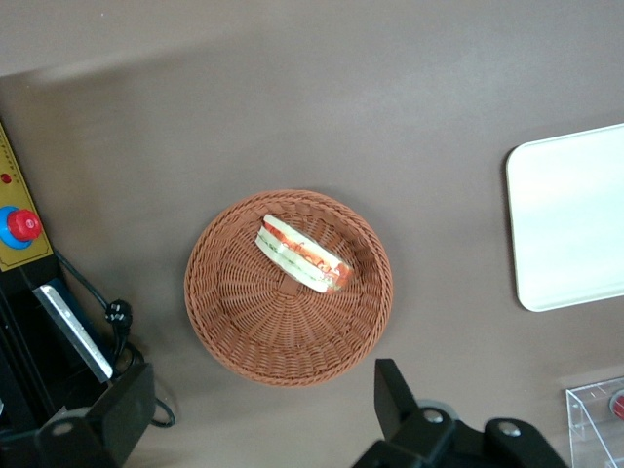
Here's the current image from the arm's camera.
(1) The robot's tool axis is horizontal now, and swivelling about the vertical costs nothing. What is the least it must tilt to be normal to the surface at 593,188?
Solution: 90°
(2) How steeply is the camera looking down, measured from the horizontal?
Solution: 79°
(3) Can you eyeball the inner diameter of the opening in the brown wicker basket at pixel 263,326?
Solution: 27.5 cm
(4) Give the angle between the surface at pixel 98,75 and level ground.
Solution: 0°
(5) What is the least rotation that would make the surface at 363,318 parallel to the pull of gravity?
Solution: 36°
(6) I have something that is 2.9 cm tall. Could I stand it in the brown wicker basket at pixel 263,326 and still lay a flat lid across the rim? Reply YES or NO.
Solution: YES
